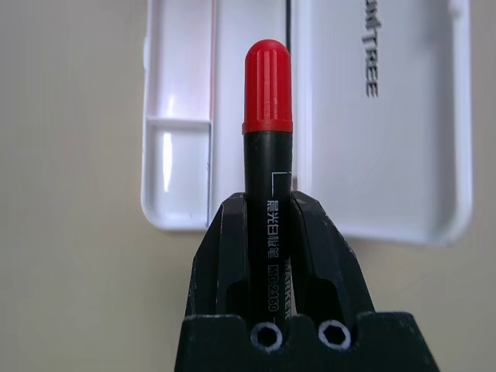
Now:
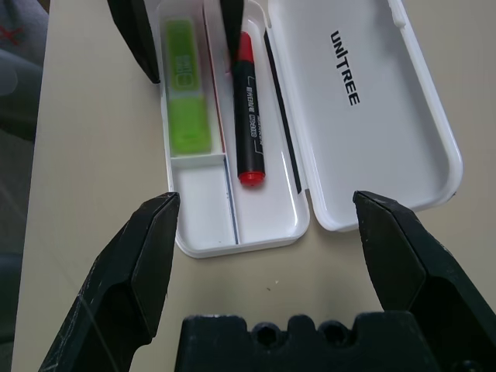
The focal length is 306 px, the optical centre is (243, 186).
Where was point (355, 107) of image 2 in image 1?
[370, 99]
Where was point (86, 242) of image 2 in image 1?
[46, 195]
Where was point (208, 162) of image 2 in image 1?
[190, 126]
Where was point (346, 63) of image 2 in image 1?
[374, 39]
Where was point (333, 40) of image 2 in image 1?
[367, 3]
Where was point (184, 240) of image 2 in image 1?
[152, 209]
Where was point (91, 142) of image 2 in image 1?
[60, 79]
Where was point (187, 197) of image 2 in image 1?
[163, 161]
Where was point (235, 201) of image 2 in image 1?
[214, 174]
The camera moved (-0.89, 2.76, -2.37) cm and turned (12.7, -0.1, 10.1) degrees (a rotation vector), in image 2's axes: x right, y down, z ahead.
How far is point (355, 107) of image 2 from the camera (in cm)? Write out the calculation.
In image 1: (370, 99)
Lens distortion: small
Corrected for the turn = (370, 99) rotated by (-12.7, 0.1, -10.1) degrees = (354, 149)
Disparity in y = 149 - 107 = 42 px
Pixels from centre = 149 - 186 = -37 px
Depth = (focal length × move down - pixels from centre × move ahead) / disparity = (306 × 2.76 - (-37) × (-2.37)) / 42 = (844.56 - 87.69) / 42 = 756.87 / 42 = 18.0 cm
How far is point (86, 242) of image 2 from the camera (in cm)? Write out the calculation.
In image 1: (46, 195)
Lens distortion: small
Corrected for the turn = (46, 195) rotated by (-12.7, 0.1, -10.1) degrees = (49, 301)
Disparity in y = 301 - 242 = 59 px
Pixels from centre = 301 - 186 = 115 px
Depth = (focal length × move down - pixels from centre × move ahead) / disparity = (306 × 2.76 - 115 × (-2.37)) / 59 = (844.56 - (-272.55)) / 59 = 1117.11 / 59 = 18.9 cm
